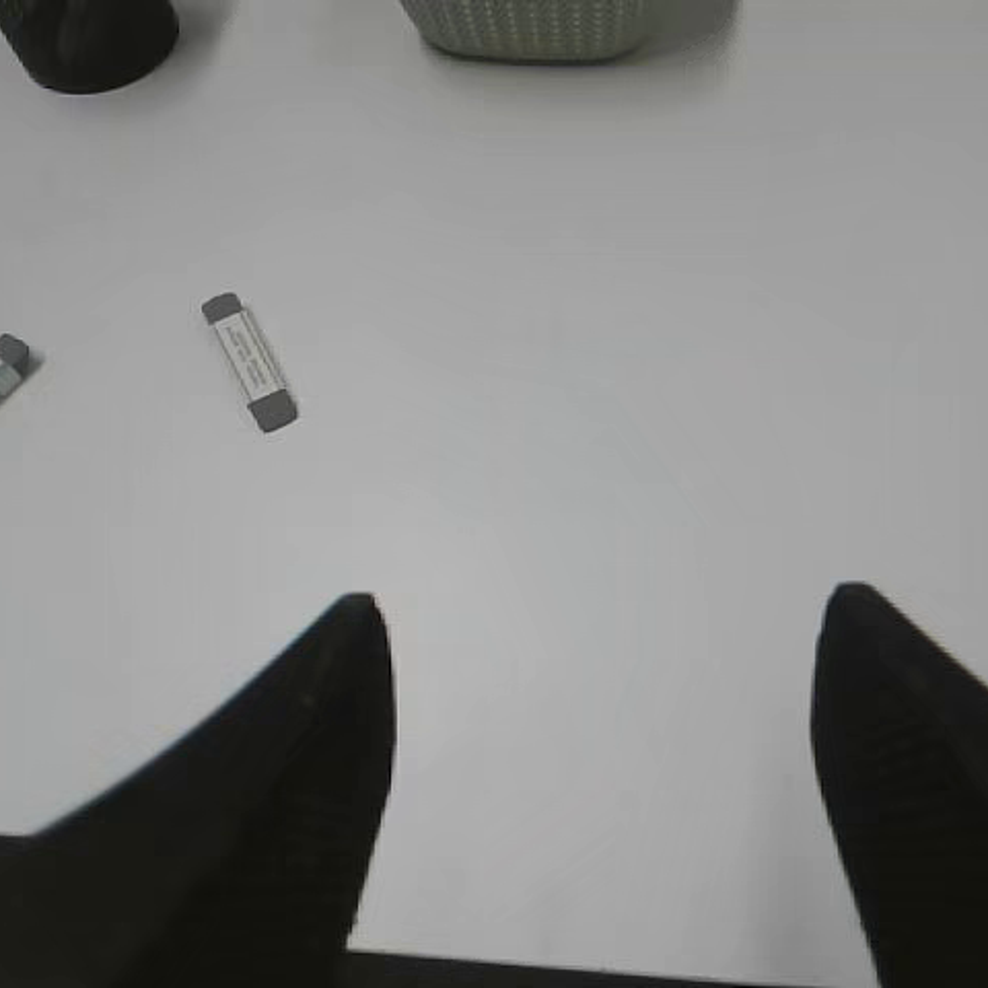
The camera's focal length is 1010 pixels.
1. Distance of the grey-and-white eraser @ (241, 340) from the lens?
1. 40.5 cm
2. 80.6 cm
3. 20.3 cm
1
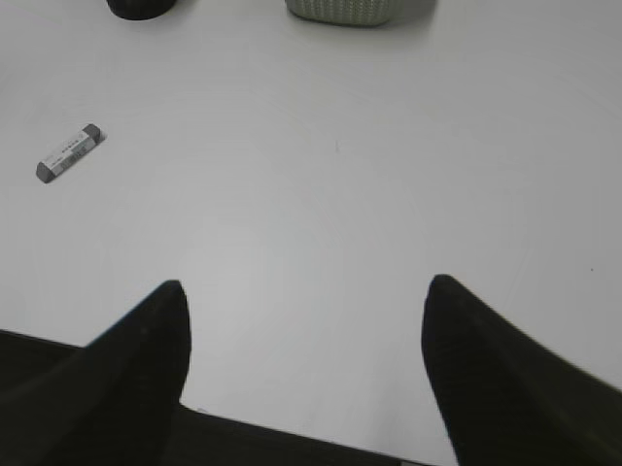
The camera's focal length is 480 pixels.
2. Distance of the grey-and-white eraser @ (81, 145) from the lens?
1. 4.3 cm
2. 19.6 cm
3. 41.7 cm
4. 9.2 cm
3
